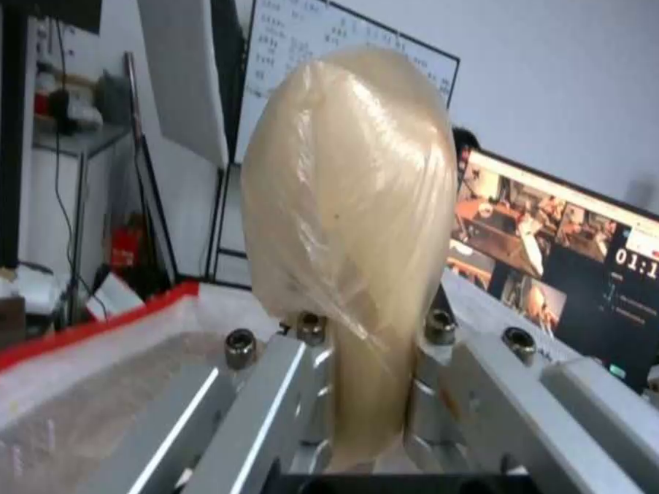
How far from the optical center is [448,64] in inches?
113.33

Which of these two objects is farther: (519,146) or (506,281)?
(519,146)

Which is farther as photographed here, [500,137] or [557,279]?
[500,137]

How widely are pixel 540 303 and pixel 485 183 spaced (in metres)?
0.322

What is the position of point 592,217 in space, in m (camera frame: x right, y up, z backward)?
(0.777, 0.066, -1.056)

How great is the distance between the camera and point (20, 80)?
3.239 ft

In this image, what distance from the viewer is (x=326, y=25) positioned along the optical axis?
250.5cm

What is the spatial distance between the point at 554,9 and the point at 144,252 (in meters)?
3.558

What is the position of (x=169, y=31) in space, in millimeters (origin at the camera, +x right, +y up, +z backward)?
(-637, 647, -1396)

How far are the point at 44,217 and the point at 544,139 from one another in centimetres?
364.6

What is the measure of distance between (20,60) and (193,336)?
113.8 centimetres

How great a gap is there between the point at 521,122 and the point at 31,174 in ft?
11.217

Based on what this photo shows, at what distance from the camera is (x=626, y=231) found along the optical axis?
1028 millimetres

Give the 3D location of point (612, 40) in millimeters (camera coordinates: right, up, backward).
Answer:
(2481, 1359, -3129)

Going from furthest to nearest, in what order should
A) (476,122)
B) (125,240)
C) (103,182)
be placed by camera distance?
(476,122) > (125,240) > (103,182)

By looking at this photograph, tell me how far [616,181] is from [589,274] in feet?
10.667

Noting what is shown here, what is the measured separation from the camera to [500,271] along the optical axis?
43.30 inches

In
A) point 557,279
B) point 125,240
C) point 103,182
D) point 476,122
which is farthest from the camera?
point 476,122

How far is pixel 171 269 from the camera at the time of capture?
8.668 ft

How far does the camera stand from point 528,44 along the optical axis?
9.787 ft

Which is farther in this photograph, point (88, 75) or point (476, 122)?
point (476, 122)

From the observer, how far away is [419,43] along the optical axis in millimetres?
2775

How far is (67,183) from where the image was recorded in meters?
1.482
